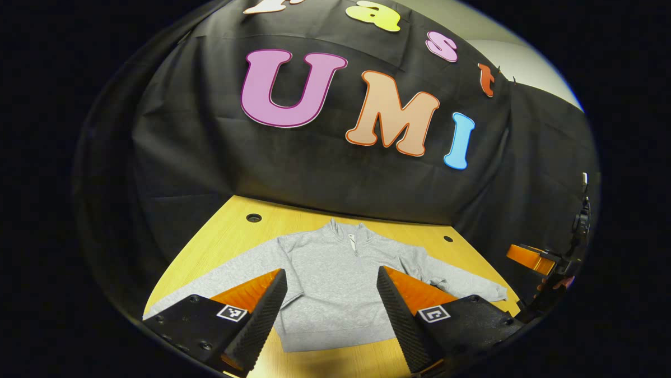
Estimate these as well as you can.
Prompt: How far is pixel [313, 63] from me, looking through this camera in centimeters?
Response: 42.3 cm.

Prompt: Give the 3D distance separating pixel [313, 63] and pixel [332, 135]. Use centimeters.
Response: 28.2 cm.

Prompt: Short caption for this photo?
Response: Gripper view of a tabletop scene

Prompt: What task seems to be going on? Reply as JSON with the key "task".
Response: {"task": "folding or handling a sweatshirt"}

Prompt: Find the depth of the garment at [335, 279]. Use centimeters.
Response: 37.0 cm.

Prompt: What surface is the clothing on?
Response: It is lying on a light wood-coloured table.

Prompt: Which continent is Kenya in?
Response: Kenya is in Africa.

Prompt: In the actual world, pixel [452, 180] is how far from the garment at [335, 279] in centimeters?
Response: 61.9 cm.

